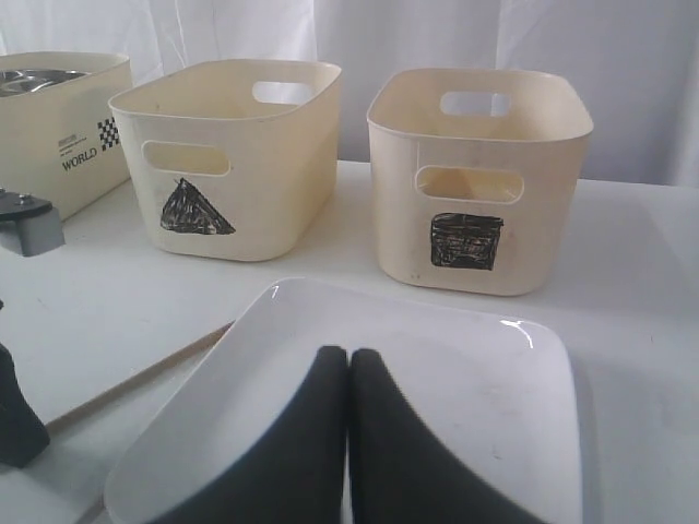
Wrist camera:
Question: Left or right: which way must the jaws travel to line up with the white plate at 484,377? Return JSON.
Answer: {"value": "right"}

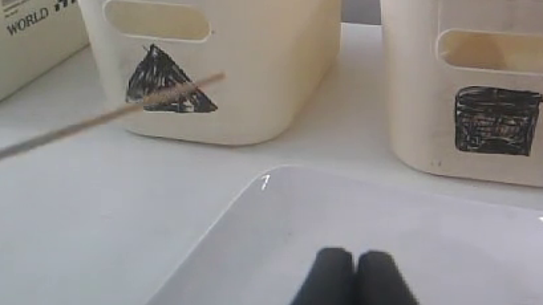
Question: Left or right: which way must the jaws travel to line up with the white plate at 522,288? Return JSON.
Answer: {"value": "right"}

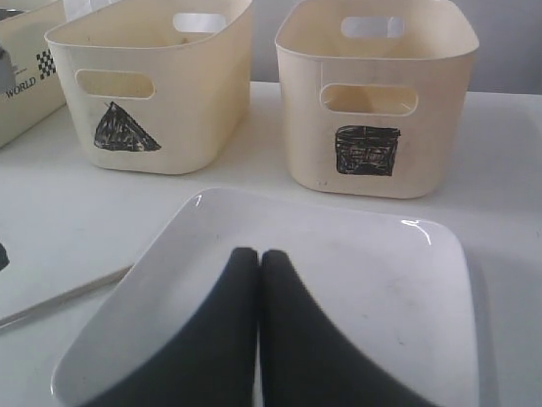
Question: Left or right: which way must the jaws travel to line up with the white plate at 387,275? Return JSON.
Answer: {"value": "right"}

